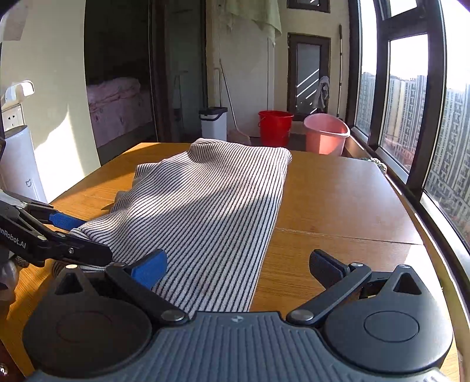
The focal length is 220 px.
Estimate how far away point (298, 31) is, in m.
1.662
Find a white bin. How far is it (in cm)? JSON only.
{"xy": [213, 123], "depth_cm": 174.0}
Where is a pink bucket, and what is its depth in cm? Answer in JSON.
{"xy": [326, 138], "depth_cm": 159.5}
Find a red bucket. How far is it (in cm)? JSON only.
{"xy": [275, 128], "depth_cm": 190.2}
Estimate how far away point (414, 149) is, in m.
0.928
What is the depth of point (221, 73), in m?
1.863
